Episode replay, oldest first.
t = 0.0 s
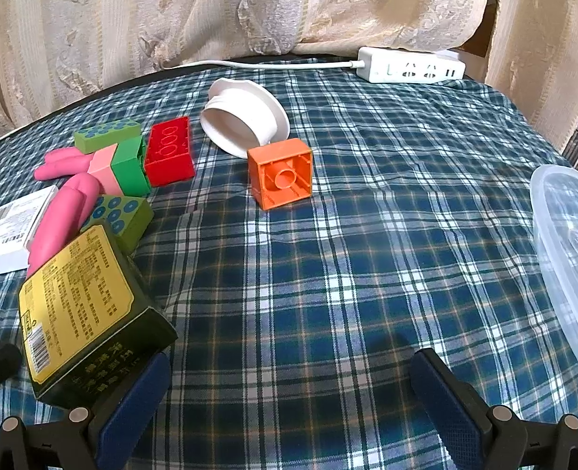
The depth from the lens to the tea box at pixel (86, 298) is 9.2cm.
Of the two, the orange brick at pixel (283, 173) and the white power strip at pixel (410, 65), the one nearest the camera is the orange brick.
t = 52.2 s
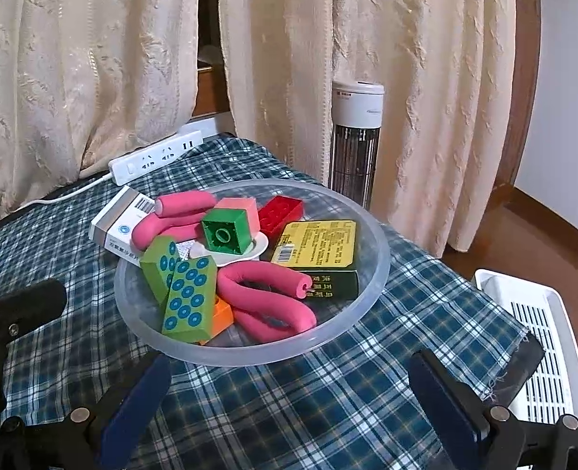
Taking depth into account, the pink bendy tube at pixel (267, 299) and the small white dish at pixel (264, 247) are 6.2cm apart.
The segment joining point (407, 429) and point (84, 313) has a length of 27.5cm.
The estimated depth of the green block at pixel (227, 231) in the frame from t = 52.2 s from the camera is 22.5cm.
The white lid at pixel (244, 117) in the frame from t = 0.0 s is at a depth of 16.3cm.
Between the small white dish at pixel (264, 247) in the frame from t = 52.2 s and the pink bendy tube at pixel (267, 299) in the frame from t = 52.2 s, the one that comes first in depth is the pink bendy tube.
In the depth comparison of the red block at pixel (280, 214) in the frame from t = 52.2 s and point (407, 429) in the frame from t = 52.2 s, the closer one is point (407, 429) in the frame from t = 52.2 s.
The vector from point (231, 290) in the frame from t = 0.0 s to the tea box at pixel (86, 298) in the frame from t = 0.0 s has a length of 6.6cm.
